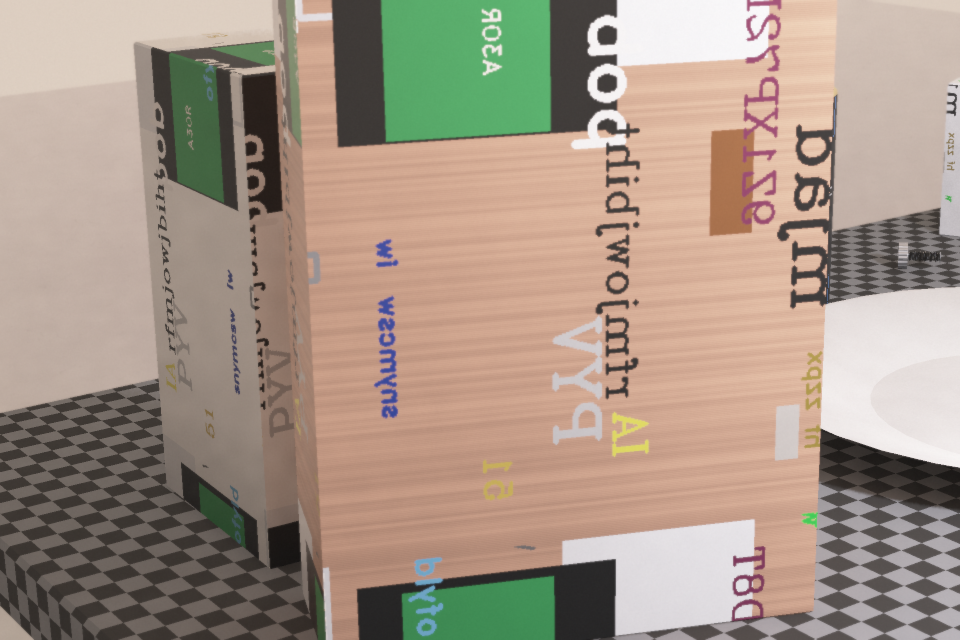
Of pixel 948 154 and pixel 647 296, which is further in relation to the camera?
pixel 948 154

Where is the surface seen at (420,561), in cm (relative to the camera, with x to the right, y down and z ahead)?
(-1.8, 7.5, 56.7)

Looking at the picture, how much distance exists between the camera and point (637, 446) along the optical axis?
57.2cm

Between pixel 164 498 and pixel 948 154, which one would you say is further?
pixel 948 154

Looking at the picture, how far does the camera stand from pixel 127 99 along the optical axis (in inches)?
204.10

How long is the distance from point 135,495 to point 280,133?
201 millimetres

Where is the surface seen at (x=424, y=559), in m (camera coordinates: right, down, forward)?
(-0.017, 0.074, 0.567)

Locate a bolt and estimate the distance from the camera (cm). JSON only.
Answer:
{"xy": [913, 256], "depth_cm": 99.0}

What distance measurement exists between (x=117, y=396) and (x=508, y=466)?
30.9 cm

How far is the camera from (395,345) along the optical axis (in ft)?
1.788

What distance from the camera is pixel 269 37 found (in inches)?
26.37

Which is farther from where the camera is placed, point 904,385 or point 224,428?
point 904,385

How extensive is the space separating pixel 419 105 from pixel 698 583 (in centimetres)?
18.3

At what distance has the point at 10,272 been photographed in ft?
11.392

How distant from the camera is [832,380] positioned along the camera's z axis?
0.796m

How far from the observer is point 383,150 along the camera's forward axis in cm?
52.7

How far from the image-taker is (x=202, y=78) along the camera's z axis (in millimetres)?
619

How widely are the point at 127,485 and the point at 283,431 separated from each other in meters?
0.116
